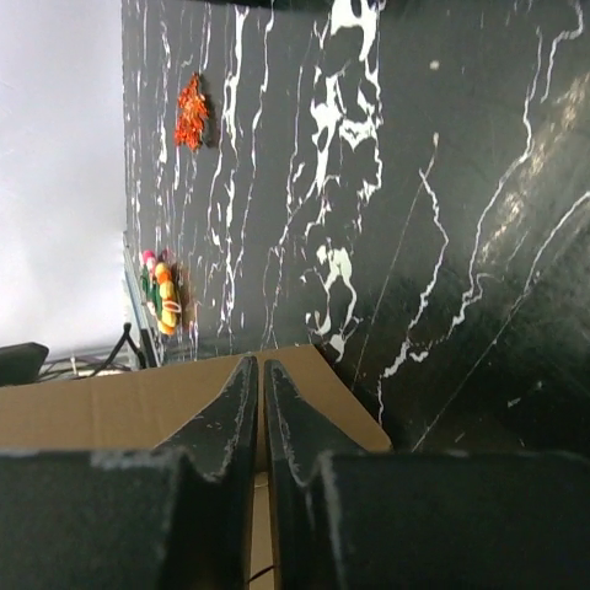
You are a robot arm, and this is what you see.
Measure the sideways offset of the colourful toy at [157, 285] from the jaws. Roughly is fine. Spell it out.
Left by ten centimetres.
How much does the wrist need to advance for the fingertips to be even with the colourful toy at [157, 285]? Roughly is fine. Spell it out.
Twenty-two centimetres.
Does the box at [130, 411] lie closer than 10 centimetres to the tips of the claw? Return a boolean.
True
Give the along-axis distance from the fingertip plane to the small orange-red scrap. Roughly is fine. Spell it out.
Twenty centimetres.
Looking at the image, how far left or right of the fingertips is the small orange-red scrap? Roughly is fine. Spell it out.
Left by four centimetres.
